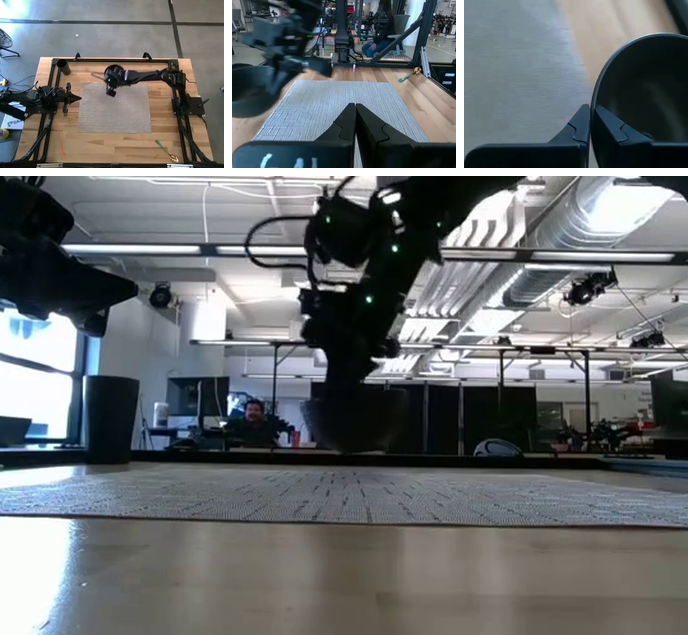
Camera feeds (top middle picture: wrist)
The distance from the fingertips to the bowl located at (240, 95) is 33.0 cm.
